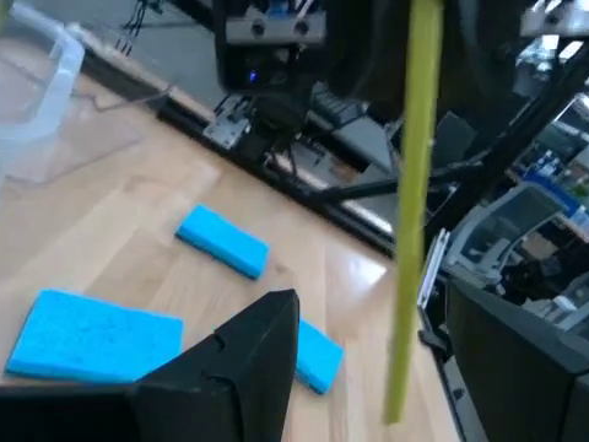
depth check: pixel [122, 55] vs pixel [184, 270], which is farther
pixel [122, 55]
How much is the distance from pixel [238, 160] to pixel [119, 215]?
29.6 centimetres
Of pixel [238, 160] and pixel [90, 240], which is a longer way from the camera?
pixel [238, 160]
